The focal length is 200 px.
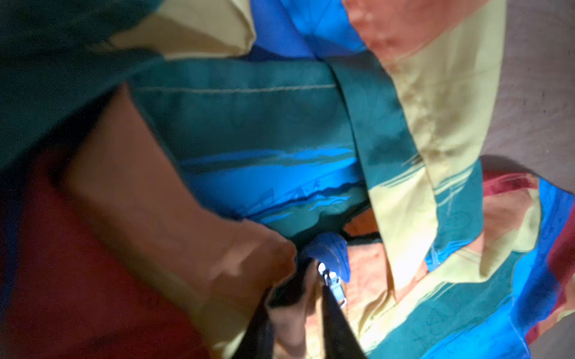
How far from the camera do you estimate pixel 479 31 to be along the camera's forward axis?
0.281ft

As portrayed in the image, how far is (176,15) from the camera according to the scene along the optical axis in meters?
0.058

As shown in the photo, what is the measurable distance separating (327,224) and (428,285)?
9.8 cm

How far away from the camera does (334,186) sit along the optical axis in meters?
0.089

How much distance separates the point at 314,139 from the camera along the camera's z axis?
0.257 feet

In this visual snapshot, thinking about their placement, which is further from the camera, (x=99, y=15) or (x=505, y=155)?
(x=505, y=155)

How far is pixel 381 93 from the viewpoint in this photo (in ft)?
0.276

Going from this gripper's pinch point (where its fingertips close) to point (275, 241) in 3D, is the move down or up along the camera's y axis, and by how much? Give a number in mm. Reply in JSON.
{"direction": "up", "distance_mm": 27}

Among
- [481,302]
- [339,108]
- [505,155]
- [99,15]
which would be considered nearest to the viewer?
[99,15]

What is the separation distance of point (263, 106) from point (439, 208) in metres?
0.102

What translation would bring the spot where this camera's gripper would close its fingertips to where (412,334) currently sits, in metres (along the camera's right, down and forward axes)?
(0.089, 0.055, 0.051)

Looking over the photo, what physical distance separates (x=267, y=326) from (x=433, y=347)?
0.560 feet

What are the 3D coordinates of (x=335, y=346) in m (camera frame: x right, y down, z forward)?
(0.014, 0.049, 0.063)

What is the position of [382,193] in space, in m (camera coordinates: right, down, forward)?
(0.042, 0.006, 0.093)

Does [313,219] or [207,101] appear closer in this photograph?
[207,101]

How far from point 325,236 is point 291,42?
75 mm

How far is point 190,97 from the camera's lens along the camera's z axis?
0.209 ft

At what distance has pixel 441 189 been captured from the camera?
102mm

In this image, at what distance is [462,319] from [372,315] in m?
0.124

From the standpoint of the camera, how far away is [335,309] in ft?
0.256

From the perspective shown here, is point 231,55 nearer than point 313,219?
Yes

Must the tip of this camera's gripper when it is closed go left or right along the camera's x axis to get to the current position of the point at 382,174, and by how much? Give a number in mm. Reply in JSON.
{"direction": "right", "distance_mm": 42}

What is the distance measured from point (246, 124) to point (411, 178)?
7.9 cm

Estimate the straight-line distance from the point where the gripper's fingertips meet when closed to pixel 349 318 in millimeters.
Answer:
41

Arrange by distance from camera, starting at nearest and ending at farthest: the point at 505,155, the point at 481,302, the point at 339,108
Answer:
the point at 339,108 → the point at 505,155 → the point at 481,302

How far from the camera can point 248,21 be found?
0.065m

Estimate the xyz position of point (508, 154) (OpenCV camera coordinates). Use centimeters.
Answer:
(17.4, -1.9, 15.9)
